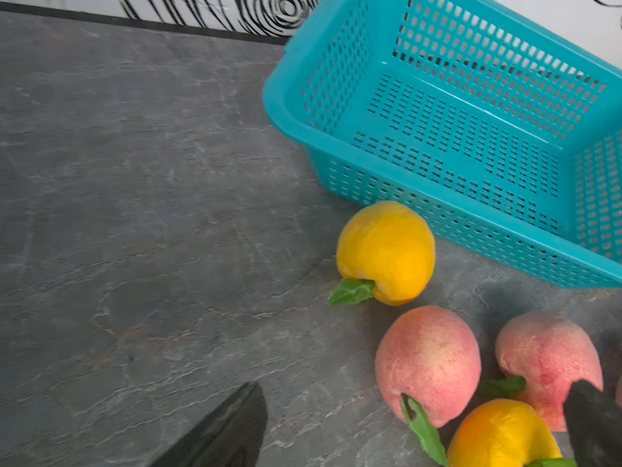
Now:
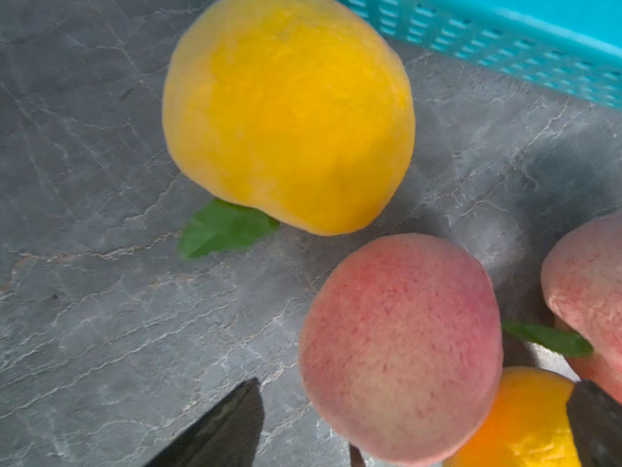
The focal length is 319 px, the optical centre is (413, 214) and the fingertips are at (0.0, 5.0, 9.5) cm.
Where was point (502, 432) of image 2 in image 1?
[484, 413]
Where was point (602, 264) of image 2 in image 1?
[520, 326]
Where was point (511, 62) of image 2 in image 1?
[471, 241]
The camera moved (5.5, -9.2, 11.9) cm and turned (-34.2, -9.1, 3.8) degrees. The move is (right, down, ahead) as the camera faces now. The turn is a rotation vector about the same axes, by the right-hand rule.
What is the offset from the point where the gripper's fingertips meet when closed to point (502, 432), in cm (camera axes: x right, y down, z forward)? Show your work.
In image 1: (484, 413)
Lens distortion: small
Corrected for the turn = (484, 413) rotated by (34.2, 9.1, -3.8) degrees = (531, 199)
Parallax in y = 199 − 432 = -233 px
Pixels from centre = 199 − 214 = -15 px
Depth = (focal length × move down − pixels from centre × move ahead) / parallax = (319 × (-9.2) − (-15) × 11.9) / (-233) = (-2934.8 − (-178.5)) / (-233) = -2756.3 / (-233) = 11.8 cm
Right of the camera ≈ 3.3 cm
Down from the camera ≈ 7.5 cm
Offset = (right, down, depth) − fingertips = (3.3, 7.5, 11.8) − (0.0, 5.0, 9.5) = (3.3, 2.5, 2.3) cm
Between the fingers? no
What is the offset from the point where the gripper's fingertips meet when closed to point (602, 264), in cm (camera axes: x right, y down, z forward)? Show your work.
In image 1: (520, 326)
Lens distortion: small
Corrected for the turn = (520, 326) rotated by (34.2, 9.1, -3.8) degrees = (580, 120)
Parallax in y = 120 − 264 = -144 px
Pixels from centre = 120 − 214 = -94 px
Depth = (focal length × move down − pixels from centre × move ahead) / parallax = (319 × (-9.2) − (-94) × 11.9) / (-144) = (-2934.8 − (-1118.6)) / (-144) = -1816.2 / (-144) = 12.6 cm
Right of the camera ≈ 7.5 cm
Down from the camera ≈ 1.8 cm
Offset = (right, down, depth) − fingertips = (7.5, 1.8, 12.6) − (0.0, 5.0, 9.5) = (7.5, -3.2, 3.1) cm
Between the fingers? no
